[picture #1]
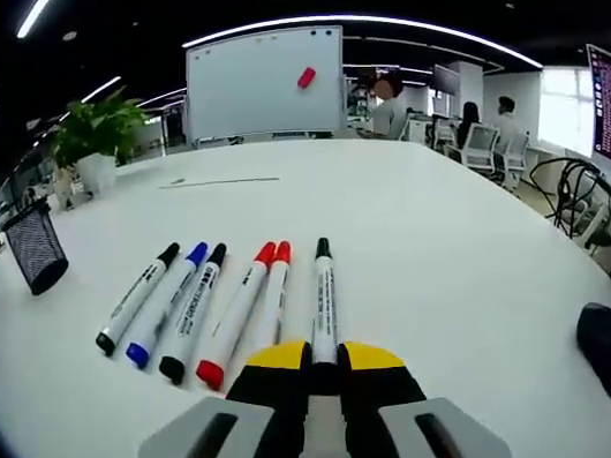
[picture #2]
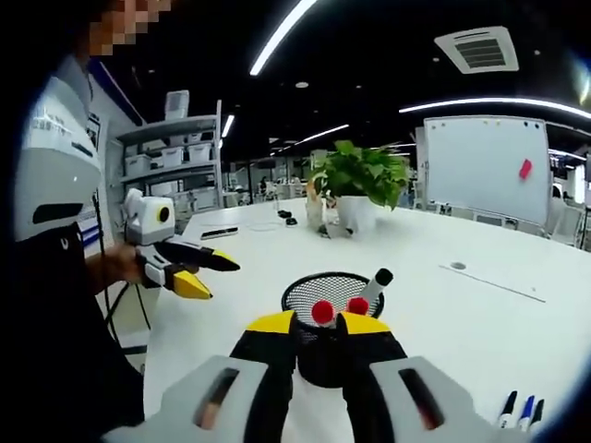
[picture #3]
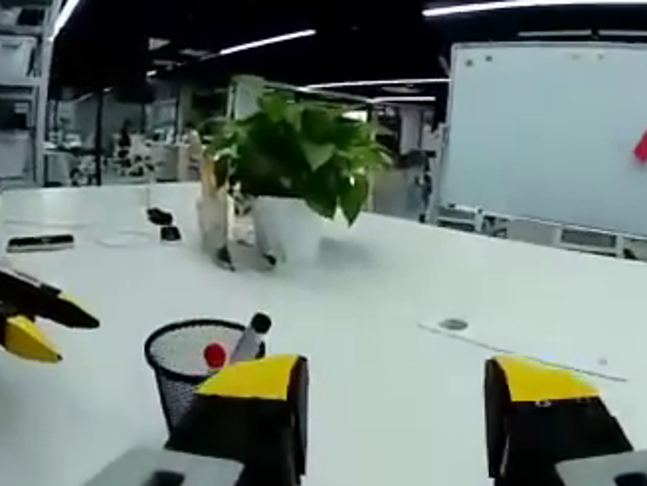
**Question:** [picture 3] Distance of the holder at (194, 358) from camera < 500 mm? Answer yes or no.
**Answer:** yes

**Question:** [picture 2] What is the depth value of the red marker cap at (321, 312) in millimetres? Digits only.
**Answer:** 122

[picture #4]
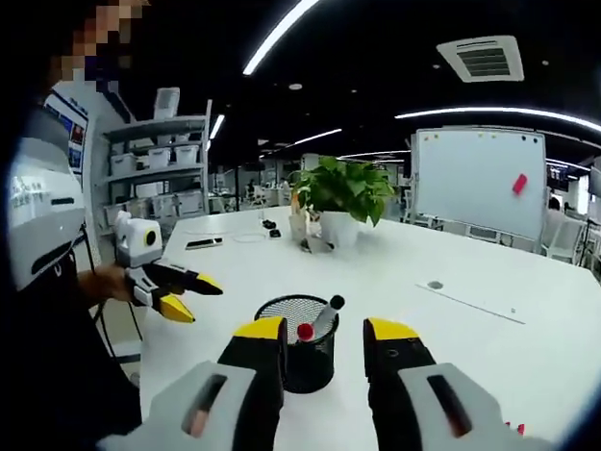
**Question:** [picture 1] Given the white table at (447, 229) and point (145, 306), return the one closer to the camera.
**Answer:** point (145, 306)

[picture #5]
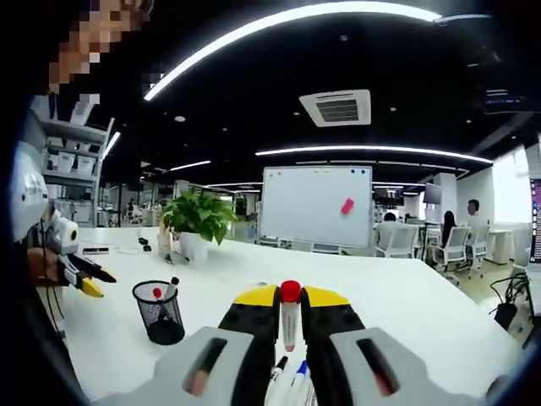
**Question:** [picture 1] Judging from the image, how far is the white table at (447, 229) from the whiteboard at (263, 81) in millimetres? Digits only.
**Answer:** 1292

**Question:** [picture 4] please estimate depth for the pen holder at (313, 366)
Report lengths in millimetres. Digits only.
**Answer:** 174

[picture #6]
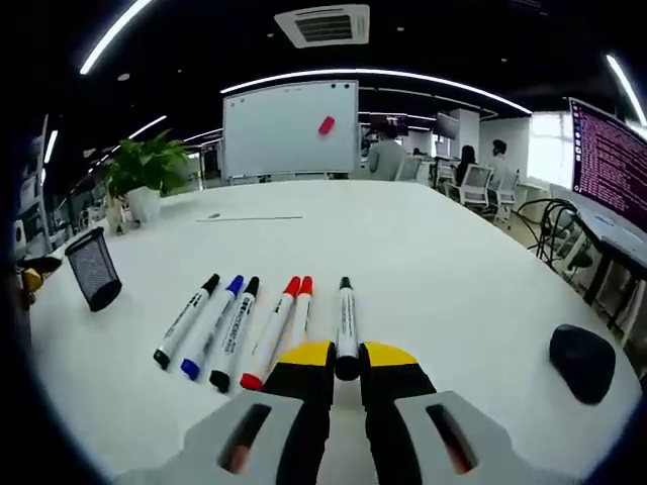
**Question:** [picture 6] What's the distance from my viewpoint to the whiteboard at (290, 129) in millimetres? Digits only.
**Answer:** 1197

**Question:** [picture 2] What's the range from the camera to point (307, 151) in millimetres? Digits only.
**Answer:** 5305

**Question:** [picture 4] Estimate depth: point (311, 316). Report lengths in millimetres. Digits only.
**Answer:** 233

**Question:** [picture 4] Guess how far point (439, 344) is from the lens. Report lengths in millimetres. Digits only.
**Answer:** 221

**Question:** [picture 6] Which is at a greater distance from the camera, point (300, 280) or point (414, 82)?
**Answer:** point (414, 82)

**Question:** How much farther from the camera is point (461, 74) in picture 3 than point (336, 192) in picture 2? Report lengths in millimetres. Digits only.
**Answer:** 715

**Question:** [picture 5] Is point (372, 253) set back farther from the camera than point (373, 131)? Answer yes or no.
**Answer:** no

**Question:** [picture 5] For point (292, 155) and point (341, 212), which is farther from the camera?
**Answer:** point (292, 155)

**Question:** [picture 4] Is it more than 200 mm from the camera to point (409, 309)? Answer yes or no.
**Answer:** yes

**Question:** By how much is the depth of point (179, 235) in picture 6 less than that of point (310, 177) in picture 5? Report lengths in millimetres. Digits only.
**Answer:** 1035

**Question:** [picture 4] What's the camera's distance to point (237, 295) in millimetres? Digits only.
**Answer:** 426

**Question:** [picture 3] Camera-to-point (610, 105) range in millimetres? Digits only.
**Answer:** 1036

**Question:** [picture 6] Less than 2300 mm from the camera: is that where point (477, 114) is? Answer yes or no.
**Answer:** no

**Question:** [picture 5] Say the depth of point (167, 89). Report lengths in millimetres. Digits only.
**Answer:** 1946

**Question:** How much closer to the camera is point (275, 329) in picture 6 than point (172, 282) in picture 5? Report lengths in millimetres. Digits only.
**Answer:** 90

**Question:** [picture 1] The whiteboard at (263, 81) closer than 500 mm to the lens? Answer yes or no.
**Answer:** no

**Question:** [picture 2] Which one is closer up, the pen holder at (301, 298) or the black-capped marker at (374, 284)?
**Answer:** black-capped marker

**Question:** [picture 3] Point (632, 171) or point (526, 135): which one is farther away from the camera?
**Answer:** point (526, 135)

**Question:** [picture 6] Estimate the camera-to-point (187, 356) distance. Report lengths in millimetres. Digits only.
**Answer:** 117

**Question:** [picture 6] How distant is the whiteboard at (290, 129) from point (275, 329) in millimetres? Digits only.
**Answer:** 1338

